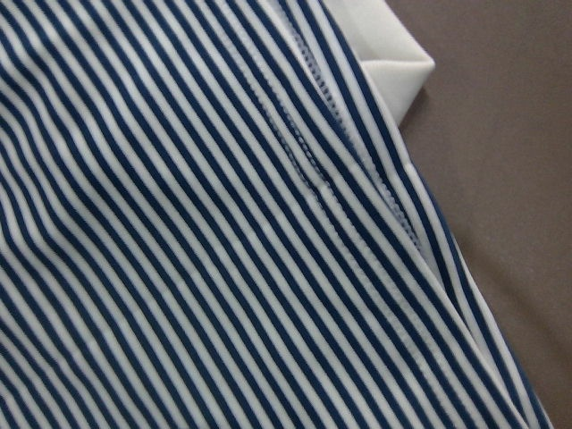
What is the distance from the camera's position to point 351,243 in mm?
142

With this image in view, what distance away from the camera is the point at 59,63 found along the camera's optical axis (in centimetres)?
14.5

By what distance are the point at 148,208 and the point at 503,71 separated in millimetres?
135

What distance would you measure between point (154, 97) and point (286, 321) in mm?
90

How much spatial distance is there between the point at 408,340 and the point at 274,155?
0.257 ft

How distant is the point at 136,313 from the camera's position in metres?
0.14

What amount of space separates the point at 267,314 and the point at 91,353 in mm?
63

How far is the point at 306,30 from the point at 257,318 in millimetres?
101

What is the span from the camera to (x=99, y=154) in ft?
0.47

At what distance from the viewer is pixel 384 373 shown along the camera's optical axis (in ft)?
0.46

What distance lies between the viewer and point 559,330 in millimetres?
143

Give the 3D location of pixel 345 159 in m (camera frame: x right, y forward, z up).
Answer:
(0.020, 0.140, 0.018)

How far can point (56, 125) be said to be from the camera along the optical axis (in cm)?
14.5

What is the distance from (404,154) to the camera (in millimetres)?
140

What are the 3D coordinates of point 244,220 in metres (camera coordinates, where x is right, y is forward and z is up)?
(-0.015, 0.145, -0.002)

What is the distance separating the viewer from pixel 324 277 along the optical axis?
14.3 centimetres

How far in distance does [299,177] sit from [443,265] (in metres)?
0.06

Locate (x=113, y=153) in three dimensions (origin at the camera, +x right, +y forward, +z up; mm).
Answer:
(-60, 142, 21)
